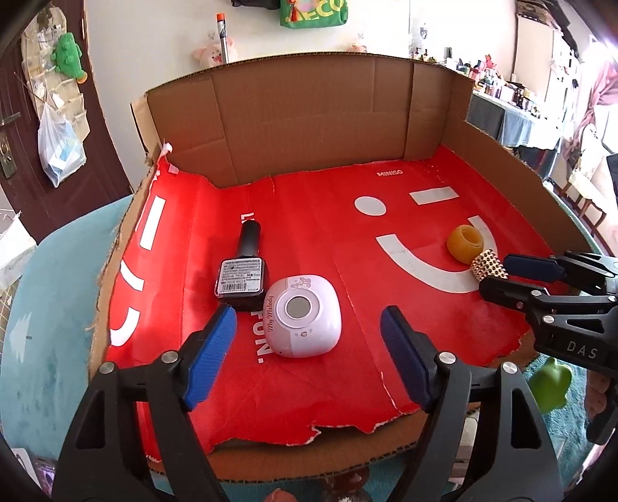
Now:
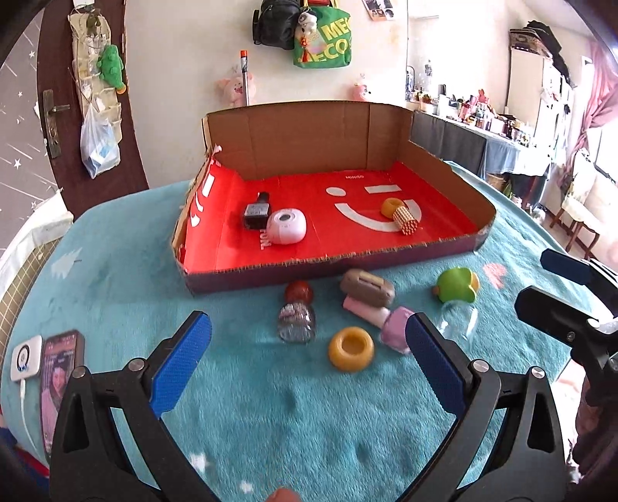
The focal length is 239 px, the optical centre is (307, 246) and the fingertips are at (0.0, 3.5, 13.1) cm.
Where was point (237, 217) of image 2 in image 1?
[208, 283]
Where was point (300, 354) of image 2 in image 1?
out of view
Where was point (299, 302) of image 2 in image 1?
[348, 498]
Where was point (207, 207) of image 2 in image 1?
[151, 278]
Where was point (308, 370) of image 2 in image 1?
out of view
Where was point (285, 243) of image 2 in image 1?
[302, 357]
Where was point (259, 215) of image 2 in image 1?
[245, 293]
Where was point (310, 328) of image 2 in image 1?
out of view
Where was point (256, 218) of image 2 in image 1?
[240, 297]
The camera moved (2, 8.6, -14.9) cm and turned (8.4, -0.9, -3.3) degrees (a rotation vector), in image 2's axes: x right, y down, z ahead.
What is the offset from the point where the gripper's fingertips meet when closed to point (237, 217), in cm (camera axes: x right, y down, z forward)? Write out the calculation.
Same point in image 1: (208, 283)
Lens distortion: small
Corrected for the turn = (208, 283) rotated by (-8.4, 0.9, 3.3) degrees = (206, 314)
Shift in y = 314 − 217 = 97 px
Pixels from centre = 314 − 246 = 68 px
Depth = (focal length × move down − pixels from centre × move ahead) ÷ shift = (239 × 8.6 − 68 × (-14.9)) ÷ 97 = (2055.4 − (-1013.2)) ÷ 97 = 3068.6 ÷ 97 = 31.6 cm
Right of the camera ≈ -9.5 cm
Down from the camera ≈ -4.1 cm
From the fingertips = (right, down, depth) − fingertips = (-9.5, -4.1, 31.6) − (0.0, 3.5, 13.1) = (-9.5, -7.6, 18.5) cm
Would the fingertips close on that exact spot? no
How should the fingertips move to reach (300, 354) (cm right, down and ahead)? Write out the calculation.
Same point in image 1: out of view, so can't triangulate
Depth by eye ≈ 17.8 cm
Right of the camera ≈ -0.5 cm
Down from the camera ≈ 8.6 cm
From the fingertips = (right, down, depth) − fingertips = (-0.5, 8.6, 17.8) − (0.0, 3.5, 13.1) = (-0.5, 5.1, 4.7) cm
Would the fingertips close on that exact spot? no
